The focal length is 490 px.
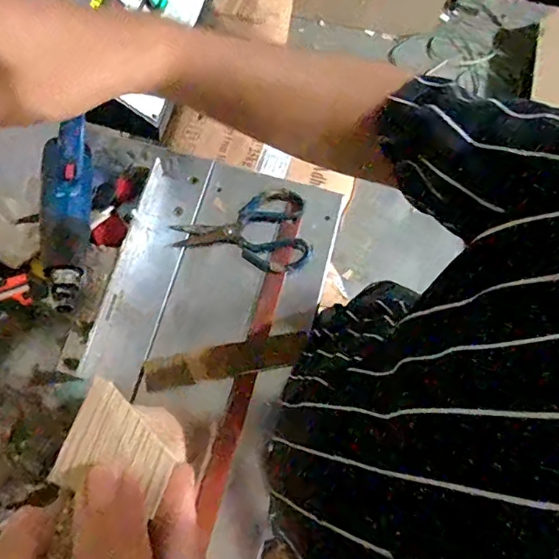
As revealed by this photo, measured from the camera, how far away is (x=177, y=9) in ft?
2.246

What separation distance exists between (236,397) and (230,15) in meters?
1.375

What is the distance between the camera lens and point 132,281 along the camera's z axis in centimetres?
73.7

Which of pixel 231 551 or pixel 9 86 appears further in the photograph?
pixel 231 551

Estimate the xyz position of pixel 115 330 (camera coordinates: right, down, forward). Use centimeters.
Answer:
(-24.5, 7.4, 73.0)

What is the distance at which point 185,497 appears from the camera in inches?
6.79

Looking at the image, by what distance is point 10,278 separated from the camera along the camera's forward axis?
626mm

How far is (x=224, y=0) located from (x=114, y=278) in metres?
1.239

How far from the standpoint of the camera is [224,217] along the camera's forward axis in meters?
0.794

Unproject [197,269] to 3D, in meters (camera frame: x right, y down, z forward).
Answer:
(-0.128, -0.017, 0.751)

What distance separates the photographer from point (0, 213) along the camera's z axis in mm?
726

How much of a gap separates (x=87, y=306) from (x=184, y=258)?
0.534ft

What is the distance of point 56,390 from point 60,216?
240mm

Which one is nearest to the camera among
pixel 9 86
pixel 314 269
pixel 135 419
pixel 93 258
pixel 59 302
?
pixel 135 419

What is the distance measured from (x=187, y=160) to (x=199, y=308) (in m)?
0.261

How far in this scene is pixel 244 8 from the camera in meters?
1.581

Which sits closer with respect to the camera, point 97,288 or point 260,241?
point 97,288

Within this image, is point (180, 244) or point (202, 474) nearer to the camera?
point (202, 474)

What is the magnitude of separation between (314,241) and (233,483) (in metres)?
0.361

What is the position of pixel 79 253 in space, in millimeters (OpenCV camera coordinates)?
(-286, -38, 689)

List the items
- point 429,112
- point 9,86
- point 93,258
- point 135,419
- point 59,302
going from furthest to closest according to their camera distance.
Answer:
point 93,258 → point 59,302 → point 429,112 → point 9,86 → point 135,419

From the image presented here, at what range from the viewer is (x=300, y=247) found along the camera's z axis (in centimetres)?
76.8

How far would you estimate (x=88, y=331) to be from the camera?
68.4 centimetres
